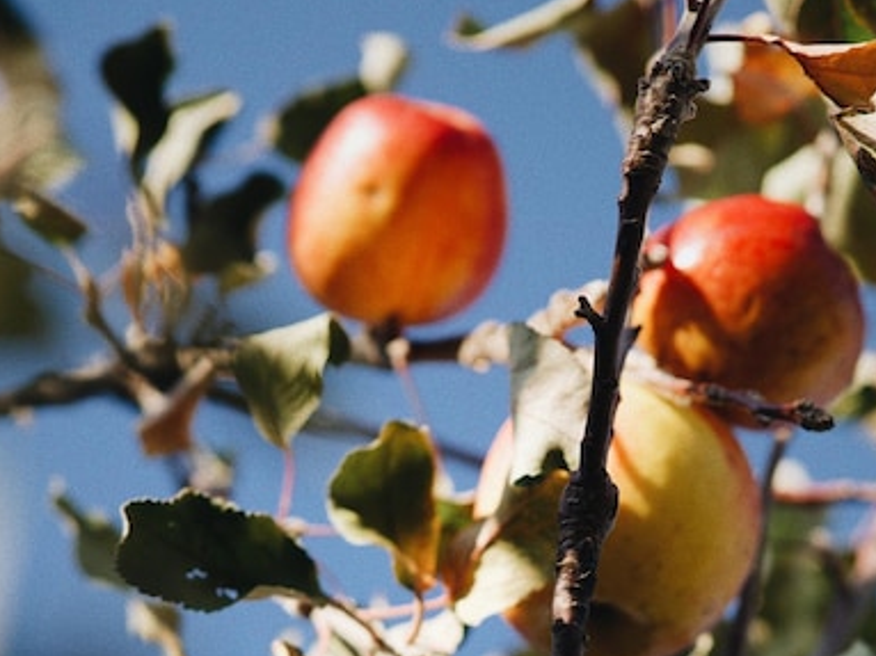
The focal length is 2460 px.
3 cm wide hole, the apple on branch at pixel (643, 545) pass or not Answer: Nope.
10 cm wide hole, the red apple at pixel (751, 302) pass or not Answer: Yep.
please estimate depth for the red apple at pixel (751, 302)
Roughly is fine. Answer: 69 cm.
Estimate the distance between the camera and the apple on branch at pixel (643, 545). Roughly is fine. Answer: 67 cm.
